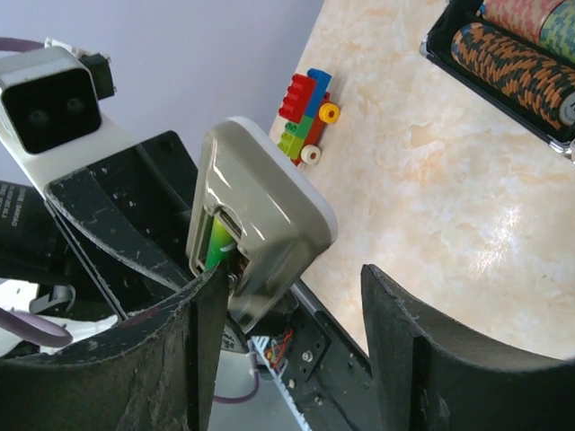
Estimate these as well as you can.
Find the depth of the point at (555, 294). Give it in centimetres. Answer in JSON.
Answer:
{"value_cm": 29.4}
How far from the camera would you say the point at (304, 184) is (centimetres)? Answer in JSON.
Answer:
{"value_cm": 10.8}
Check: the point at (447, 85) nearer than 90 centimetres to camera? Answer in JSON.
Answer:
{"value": true}
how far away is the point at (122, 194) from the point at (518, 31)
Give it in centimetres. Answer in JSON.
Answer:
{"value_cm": 34.2}
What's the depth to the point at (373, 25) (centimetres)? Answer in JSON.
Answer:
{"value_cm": 53.4}
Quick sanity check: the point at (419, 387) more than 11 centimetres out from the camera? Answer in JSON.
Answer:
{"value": false}
